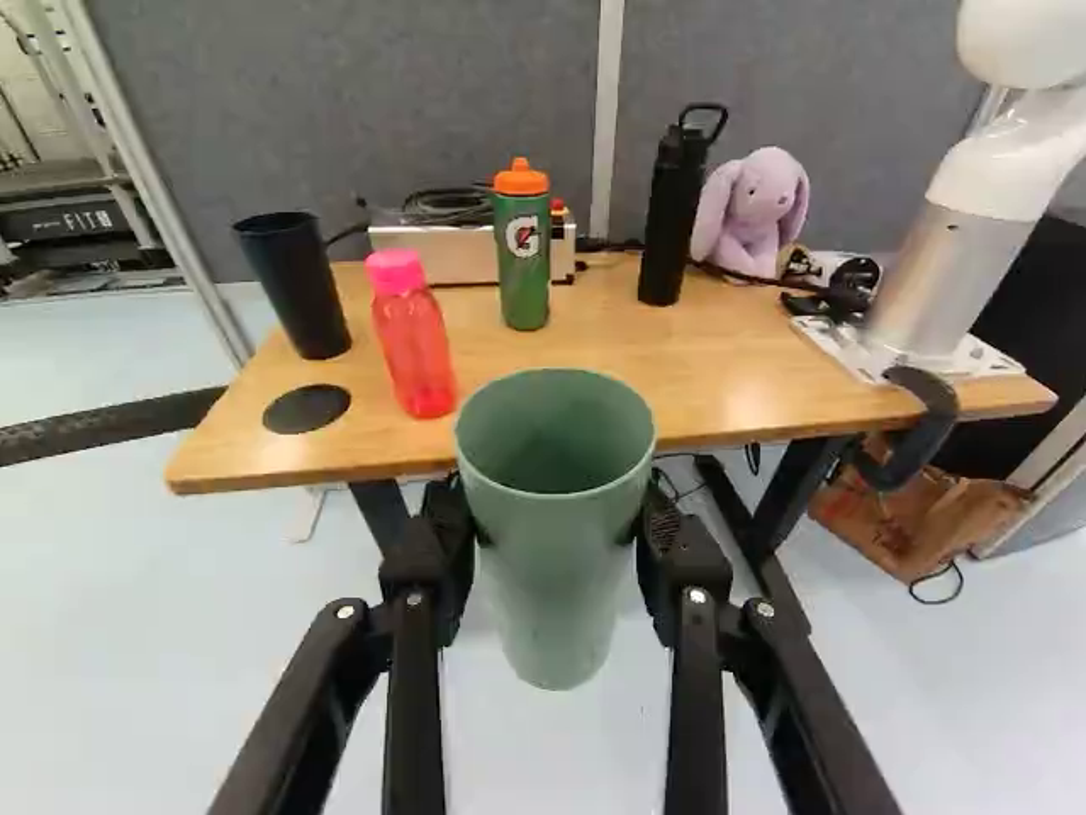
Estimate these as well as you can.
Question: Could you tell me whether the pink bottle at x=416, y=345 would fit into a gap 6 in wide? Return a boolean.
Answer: True

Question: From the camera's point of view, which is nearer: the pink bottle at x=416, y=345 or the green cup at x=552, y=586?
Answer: The green cup

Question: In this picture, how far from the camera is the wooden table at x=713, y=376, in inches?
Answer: Roughly 20.8 in

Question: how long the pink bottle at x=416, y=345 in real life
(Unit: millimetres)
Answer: Roughly 172 mm

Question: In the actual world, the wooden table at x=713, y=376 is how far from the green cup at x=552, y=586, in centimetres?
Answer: Roughly 44.3 cm

